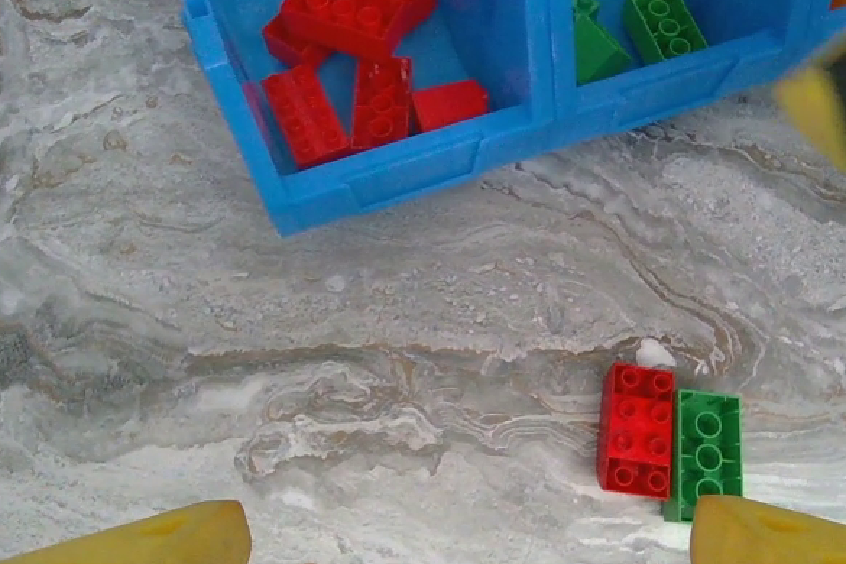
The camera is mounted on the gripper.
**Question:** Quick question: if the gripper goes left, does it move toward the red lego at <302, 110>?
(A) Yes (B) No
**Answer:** (A) Yes

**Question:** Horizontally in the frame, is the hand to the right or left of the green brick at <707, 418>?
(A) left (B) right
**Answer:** (A) left

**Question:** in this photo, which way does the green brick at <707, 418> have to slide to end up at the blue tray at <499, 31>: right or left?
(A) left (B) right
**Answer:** (A) left

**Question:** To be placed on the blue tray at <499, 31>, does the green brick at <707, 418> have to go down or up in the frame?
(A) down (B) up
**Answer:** (B) up

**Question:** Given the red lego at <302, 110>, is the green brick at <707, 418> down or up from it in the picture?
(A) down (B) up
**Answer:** (A) down

